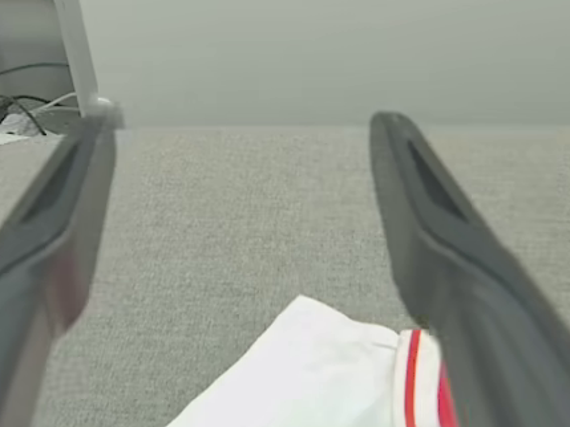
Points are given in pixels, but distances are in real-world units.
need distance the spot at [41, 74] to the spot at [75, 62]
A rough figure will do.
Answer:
~0.70m
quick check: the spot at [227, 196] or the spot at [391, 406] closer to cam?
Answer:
I'd say the spot at [391, 406].
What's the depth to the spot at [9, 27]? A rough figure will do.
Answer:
1.53m.
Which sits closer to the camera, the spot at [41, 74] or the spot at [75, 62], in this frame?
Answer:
The spot at [75, 62] is closest.
